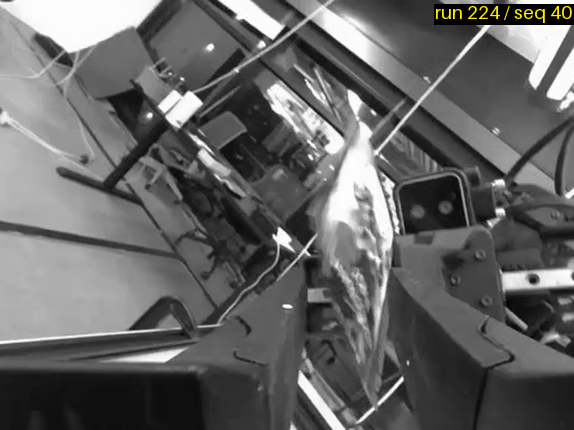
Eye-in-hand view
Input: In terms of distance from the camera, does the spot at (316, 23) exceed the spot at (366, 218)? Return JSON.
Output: {"result": true}
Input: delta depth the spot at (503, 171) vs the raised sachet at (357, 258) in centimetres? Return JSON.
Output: {"result_cm": 279}
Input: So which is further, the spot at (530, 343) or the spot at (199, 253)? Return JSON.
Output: {"result": "spot at (199, 253)"}
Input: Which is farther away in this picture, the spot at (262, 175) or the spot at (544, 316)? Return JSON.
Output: {"result": "spot at (262, 175)"}
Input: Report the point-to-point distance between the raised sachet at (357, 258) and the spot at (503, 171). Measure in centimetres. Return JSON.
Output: {"result_cm": 325}
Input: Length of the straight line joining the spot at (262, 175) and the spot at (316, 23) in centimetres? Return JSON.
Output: {"result_cm": 152}
